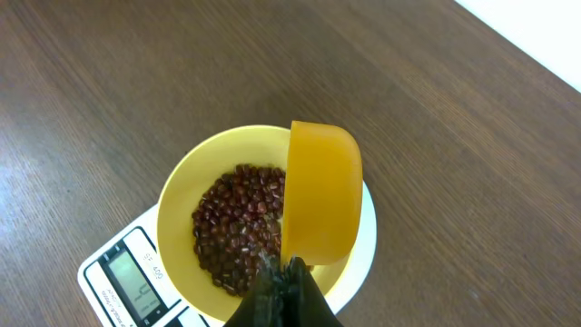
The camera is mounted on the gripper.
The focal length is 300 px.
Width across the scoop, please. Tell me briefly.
About 30 mm, judging by the image.
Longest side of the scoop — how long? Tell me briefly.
Around 56 mm long.
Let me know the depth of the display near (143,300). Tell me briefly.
215 mm, roughly.
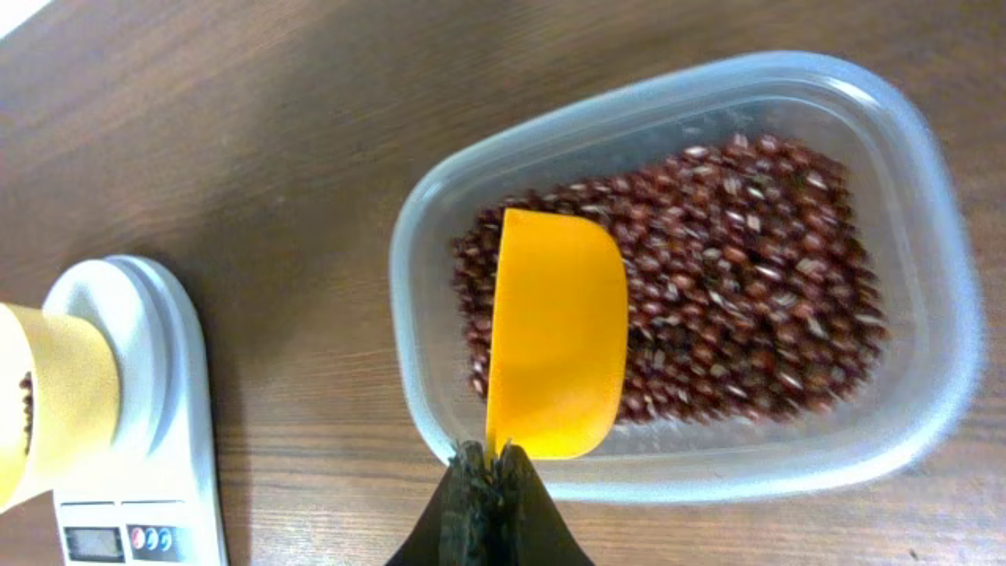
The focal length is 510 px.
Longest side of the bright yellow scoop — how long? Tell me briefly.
Around 56 mm long.
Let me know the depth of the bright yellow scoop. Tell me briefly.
111 mm, roughly.
